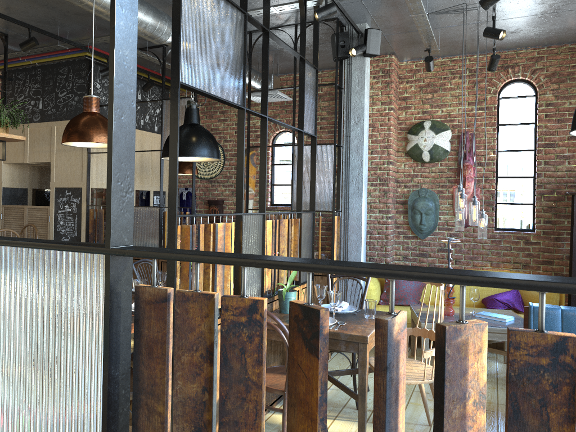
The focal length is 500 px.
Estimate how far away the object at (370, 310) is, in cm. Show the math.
Endpoints: (370, 299), (369, 319)
Actual size ~ 13.5 cm
Size in the image = sqrt((370 - 369)**2 + (319 - 299)**2) = 20 px
Depth = focal length * actual size / size in the image = 500 * 13.5 / 20 = 337.5 cm
